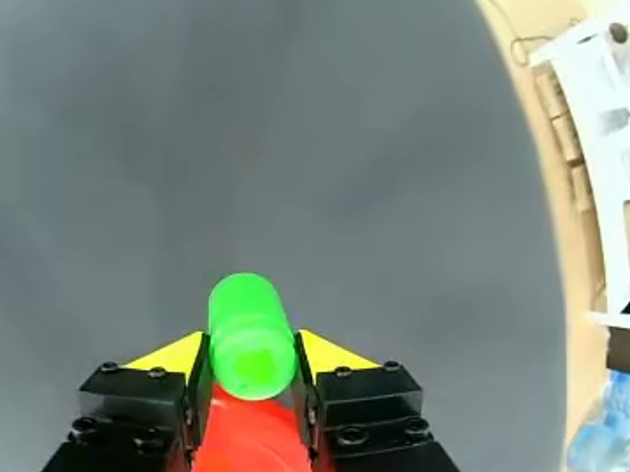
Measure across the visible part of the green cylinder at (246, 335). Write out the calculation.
True size ≈ 2.5 cm
Edge pixels: (208, 340), (294, 331)
Size in pixels = √((294 - 208)² + (340 - 331)²) = 86 px
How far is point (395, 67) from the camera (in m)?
0.227
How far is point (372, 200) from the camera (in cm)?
21.7
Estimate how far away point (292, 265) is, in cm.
20.9
